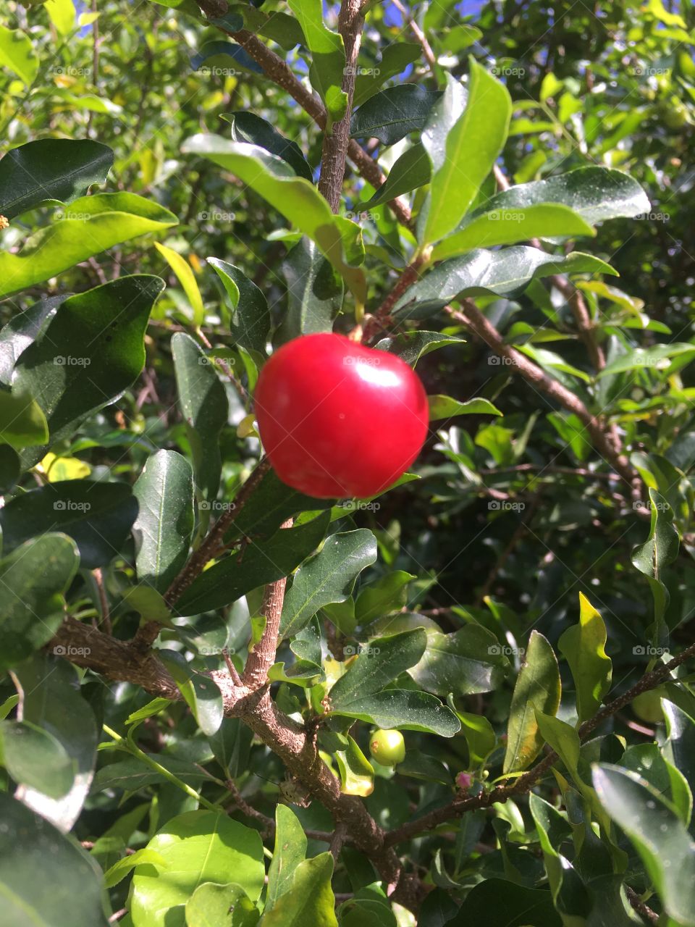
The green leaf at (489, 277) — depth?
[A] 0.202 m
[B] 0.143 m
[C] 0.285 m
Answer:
[B]
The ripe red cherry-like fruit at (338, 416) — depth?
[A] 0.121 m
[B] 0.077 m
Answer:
[A]
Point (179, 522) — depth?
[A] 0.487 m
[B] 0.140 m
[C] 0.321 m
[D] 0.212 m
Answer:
[B]
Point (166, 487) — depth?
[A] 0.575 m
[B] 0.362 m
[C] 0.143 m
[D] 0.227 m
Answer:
[C]
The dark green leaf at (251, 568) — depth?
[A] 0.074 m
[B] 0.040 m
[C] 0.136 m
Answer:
[C]
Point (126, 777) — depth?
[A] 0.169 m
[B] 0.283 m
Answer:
[A]
